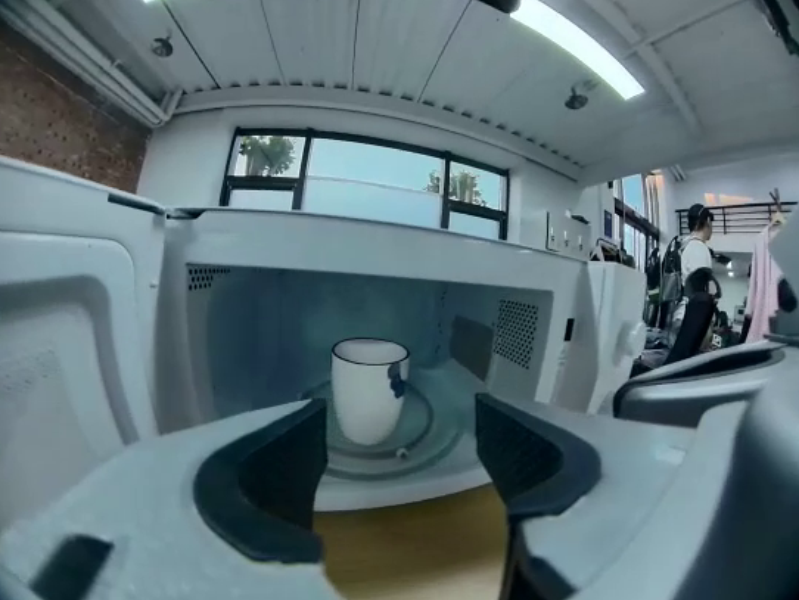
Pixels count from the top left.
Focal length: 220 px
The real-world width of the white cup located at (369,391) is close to 7.2cm.
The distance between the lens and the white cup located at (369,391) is 18.4cm.
